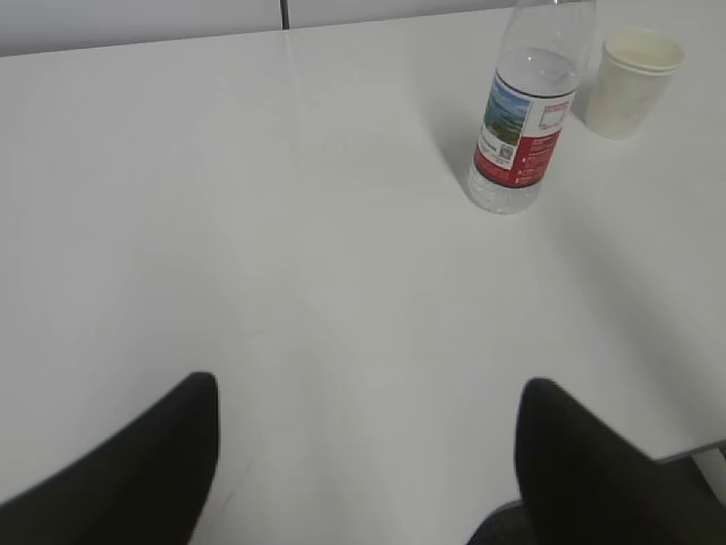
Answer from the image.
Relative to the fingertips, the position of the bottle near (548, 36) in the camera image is higher.
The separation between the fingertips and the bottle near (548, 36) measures 33 centimeters.
